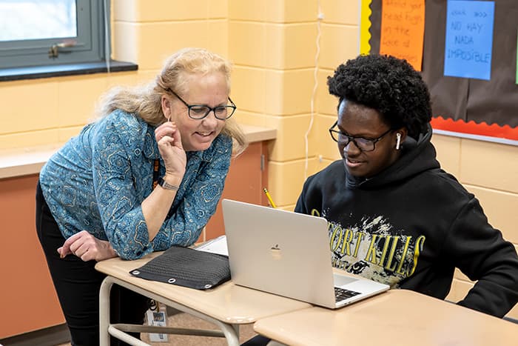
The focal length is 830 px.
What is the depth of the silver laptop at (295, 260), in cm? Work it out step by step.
Edge pixels: (227, 246), (389, 286)
Physical size ≈ 36.5 cm
Size in the image = sqrt((389 - 227)^2 + (286 - 246)^2) = 167 px
Distance = focal length * physical size / size in the image = 830 * 36.5 / 167 = 181.4 cm
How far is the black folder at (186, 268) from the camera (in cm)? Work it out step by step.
Edge pixels: (146, 263), (230, 278)
Physical size ≈ 20.8 cm
Size in the image = sqrt((230 - 146)^2 + (278 - 263)^2) = 85 px
Distance = focal length * physical size / size in the image = 830 * 20.8 / 85 = 203.1 cm
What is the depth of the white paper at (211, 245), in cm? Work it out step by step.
Edge pixels: (194, 247), (228, 254)
Physical size ≈ 9.2 cm
Size in the image = sqrt((228 - 194)^2 + (254 - 247)^2) = 35 px
Distance = focal length * physical size / size in the image = 830 * 9.2 / 35 = 218.2 cm
